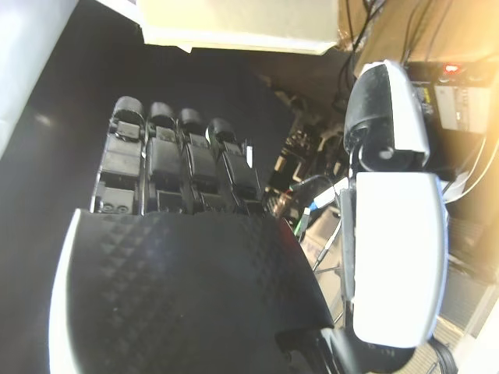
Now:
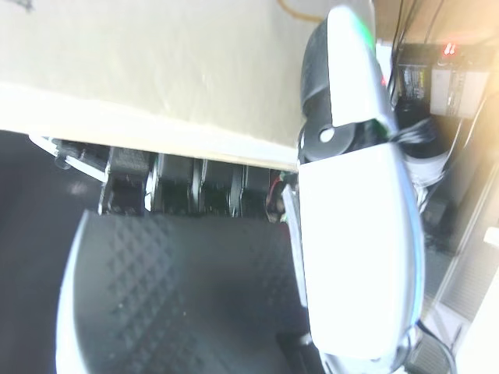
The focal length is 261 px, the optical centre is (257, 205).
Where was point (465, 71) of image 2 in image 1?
[467, 87]
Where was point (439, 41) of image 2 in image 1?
[440, 59]
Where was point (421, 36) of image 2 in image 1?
[423, 54]
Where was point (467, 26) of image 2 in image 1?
[467, 44]
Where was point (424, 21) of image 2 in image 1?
[427, 40]
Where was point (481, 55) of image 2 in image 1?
[482, 71]
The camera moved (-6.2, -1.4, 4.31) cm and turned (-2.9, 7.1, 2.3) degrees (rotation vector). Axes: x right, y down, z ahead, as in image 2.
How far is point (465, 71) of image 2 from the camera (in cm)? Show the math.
Same point in image 1: (467, 87)
Lens distortion: too large to triangulate
Depth by eye ≈ 48.0 cm
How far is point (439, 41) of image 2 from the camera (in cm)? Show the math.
Same point in image 1: (440, 59)
Lens distortion: too large to triangulate
Depth by eye ≈ 48.2 cm
